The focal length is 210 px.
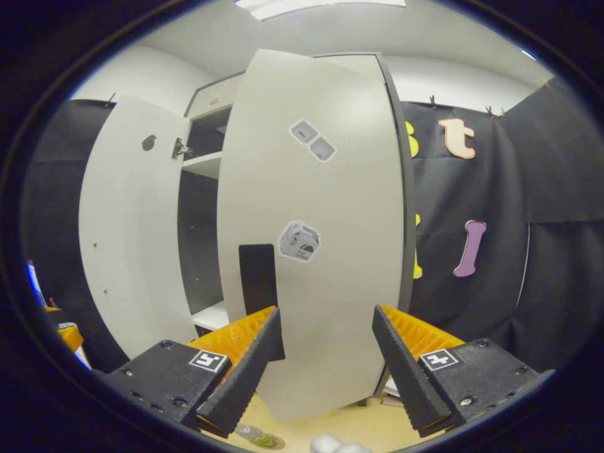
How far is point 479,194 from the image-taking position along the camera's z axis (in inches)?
24.60

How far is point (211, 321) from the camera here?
433 millimetres

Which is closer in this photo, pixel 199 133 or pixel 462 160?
pixel 199 133

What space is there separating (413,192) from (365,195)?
0.270ft

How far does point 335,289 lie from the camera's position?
0.903 feet

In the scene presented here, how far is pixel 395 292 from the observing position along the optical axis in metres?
0.270

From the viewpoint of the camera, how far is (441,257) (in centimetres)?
70.4

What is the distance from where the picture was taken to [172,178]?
393mm

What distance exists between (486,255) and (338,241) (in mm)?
853

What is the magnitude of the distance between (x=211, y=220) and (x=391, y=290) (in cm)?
50.5

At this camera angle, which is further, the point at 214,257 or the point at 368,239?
the point at 214,257

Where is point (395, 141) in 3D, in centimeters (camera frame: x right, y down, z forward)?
(14.2, -15.2, 26.5)

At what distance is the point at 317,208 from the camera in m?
0.273

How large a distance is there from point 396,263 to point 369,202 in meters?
0.109

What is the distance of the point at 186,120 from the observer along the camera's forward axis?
0.393 metres

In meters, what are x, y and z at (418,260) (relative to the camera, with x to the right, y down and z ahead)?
(0.493, 0.162, 0.742)
